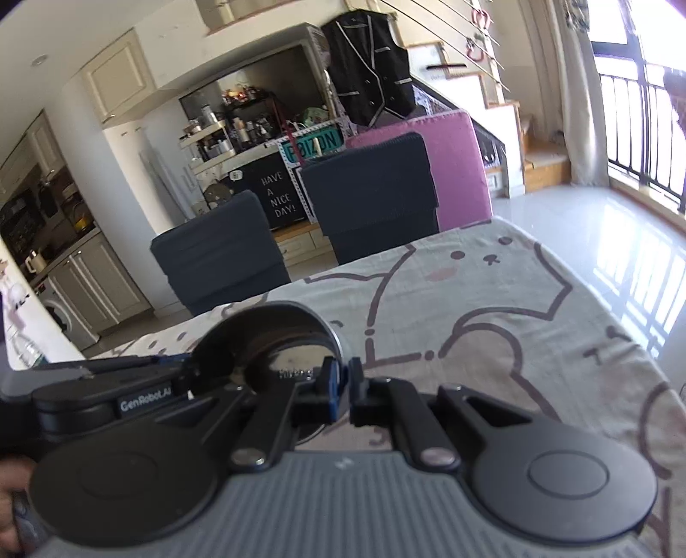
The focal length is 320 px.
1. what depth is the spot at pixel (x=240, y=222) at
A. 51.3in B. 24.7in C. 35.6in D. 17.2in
C
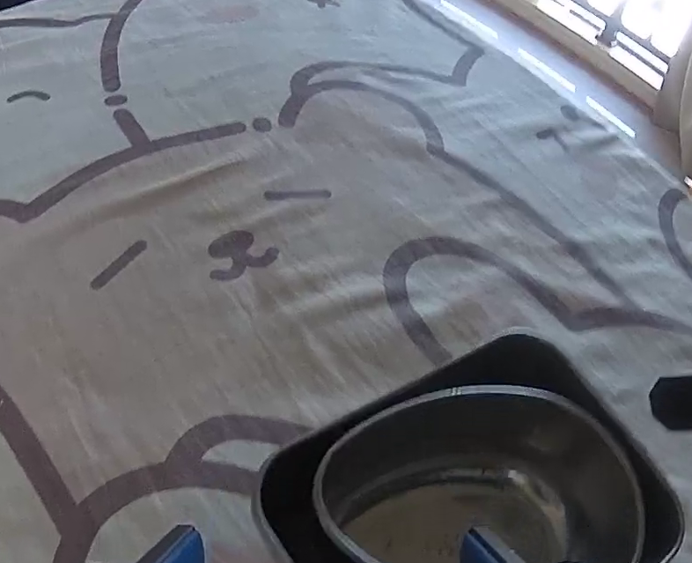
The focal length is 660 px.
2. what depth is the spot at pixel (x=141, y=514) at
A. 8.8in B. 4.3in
A
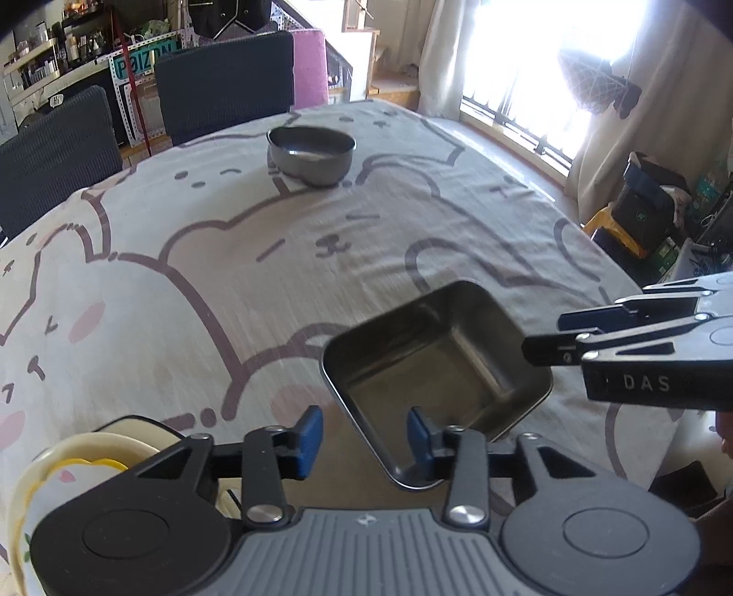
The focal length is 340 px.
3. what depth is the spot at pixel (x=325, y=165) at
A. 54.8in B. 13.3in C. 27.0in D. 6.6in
B
